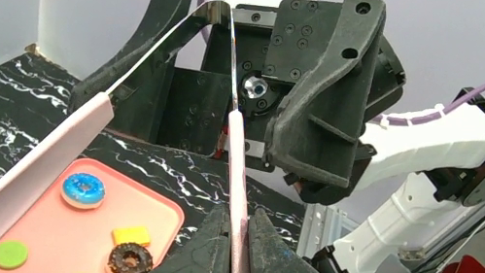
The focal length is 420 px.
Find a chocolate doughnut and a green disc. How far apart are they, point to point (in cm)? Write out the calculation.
Chocolate doughnut: at (128, 258), depth ≈ 63.5 cm
Green disc: at (9, 255), depth ≈ 57.5 cm
Offset across the image ≈ 15.0 cm
Depth offset = 63.5 - 57.5 = 6.0 cm
Total distance = √(offset across the image² + depth offset²) = √(15.0² + 6.0²) = 16.2 cm
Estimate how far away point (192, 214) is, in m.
0.79
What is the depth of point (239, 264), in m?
0.11
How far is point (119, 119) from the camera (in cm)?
20.6
